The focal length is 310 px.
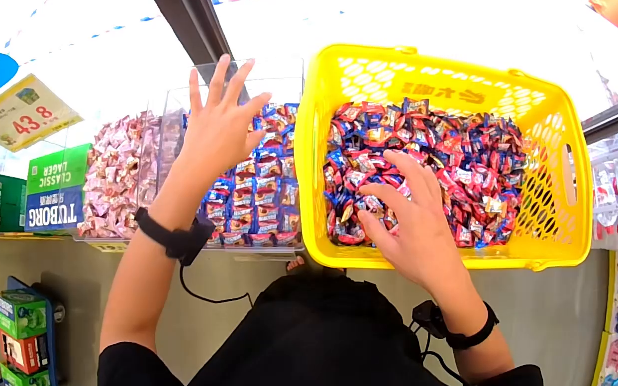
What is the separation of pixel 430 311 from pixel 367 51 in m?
0.372

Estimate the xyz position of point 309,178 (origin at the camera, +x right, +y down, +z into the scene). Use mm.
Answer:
(1, -17, 364)

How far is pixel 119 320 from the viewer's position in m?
0.286

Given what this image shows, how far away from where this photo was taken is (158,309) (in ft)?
1.099

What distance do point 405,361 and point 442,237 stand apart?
0.141 metres

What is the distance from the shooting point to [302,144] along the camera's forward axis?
0.369 m

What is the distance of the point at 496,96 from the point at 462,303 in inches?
14.74

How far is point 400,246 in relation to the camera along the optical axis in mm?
311

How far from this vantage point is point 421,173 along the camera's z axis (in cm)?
33.0

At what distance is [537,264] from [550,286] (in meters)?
1.602

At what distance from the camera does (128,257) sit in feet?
1.017

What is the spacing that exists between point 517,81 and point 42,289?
9.179ft

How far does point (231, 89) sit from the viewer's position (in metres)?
0.379

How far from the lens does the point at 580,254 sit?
1.119 ft

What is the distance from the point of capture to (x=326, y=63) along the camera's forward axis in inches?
16.04

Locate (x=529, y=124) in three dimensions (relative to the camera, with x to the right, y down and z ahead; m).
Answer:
(0.444, -0.149, 0.487)

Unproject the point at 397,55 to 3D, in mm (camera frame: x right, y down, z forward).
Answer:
(128, -201, 399)
